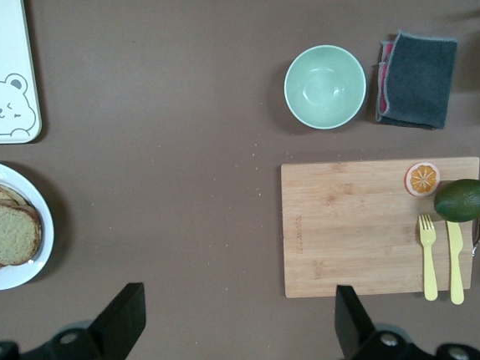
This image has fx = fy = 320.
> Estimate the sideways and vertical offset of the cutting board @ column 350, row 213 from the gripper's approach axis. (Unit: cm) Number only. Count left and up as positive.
[-15.8, -4.8]
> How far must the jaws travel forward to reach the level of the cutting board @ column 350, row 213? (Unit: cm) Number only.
37.3
